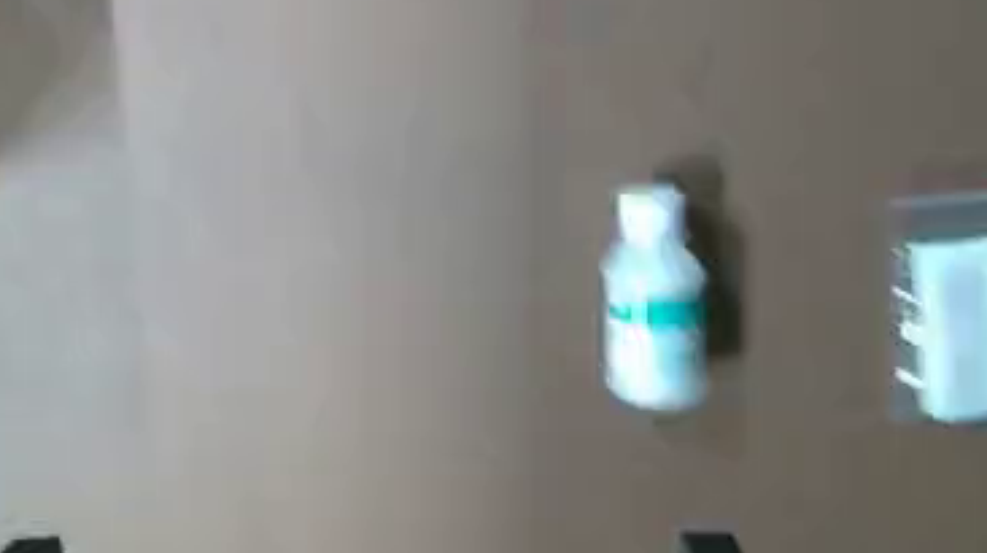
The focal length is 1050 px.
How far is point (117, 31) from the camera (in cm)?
54.5
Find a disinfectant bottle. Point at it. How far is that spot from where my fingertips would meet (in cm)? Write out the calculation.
Where the fingertips would meet: at (383, 543), depth ≈ 15.6 cm
Disinfectant bottle: at (656, 281), depth ≈ 48.4 cm
Ahead = object depth - fingertip depth = 48.4 - 15.6 = 32.8 cm
Right of the fingertips ≈ 10.9 cm
Down from the fingertips ≈ -0.6 cm
Straight-line distance = √(ahead² + right² + down²) = √(32.8² + 10.9² + (-0.6)²) = 34.6 cm
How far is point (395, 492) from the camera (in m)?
0.58
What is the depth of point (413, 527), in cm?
58.0
